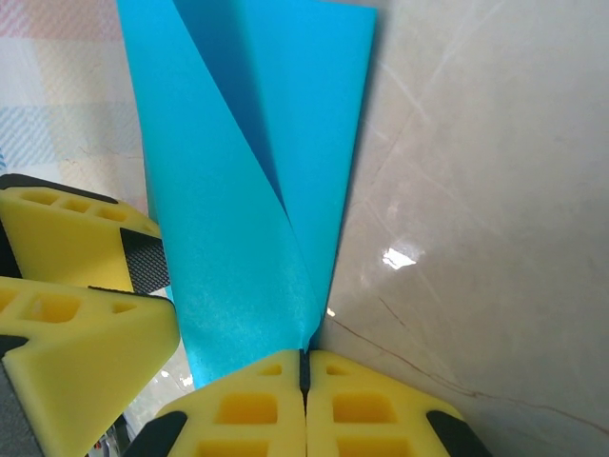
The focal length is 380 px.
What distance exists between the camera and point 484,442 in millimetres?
63

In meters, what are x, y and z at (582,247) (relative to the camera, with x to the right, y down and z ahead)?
(0.034, 0.002, 0.045)

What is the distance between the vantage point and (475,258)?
0.182 ft

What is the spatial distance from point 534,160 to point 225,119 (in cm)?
5.9

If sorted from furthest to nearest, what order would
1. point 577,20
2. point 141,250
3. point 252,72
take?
point 141,250 → point 252,72 → point 577,20

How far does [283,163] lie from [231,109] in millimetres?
17

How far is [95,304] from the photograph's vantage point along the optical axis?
0.300ft

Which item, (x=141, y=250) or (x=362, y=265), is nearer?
(x=362, y=265)

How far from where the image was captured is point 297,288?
0.084 meters

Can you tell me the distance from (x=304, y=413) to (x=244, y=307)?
0.037m

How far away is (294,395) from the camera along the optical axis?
68 mm

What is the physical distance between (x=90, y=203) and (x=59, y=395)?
81 mm

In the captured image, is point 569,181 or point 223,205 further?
point 223,205

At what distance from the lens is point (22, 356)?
0.071 metres

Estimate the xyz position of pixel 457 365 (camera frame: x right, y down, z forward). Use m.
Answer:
(0.027, 0.023, 0.063)

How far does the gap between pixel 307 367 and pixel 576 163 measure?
0.060 metres

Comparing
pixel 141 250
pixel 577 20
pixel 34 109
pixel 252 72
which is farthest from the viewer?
pixel 34 109

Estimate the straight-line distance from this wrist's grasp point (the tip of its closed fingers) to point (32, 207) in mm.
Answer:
104

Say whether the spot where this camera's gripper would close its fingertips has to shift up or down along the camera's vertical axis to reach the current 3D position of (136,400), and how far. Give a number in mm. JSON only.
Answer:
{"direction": "down", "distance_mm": 94}

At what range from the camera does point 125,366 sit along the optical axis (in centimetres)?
9.3

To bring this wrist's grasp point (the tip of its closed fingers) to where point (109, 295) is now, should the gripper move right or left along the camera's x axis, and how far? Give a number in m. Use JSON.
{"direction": "left", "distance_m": 0.051}

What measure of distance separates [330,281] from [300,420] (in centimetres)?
2.9

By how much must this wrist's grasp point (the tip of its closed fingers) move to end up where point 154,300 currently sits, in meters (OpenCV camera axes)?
(-0.041, -0.016, 0.009)

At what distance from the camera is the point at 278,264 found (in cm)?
8.4

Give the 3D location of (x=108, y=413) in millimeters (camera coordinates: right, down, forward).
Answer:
(-47, 45, 91)

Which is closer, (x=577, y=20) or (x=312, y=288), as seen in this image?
(x=577, y=20)

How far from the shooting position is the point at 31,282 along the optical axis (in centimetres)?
9.1
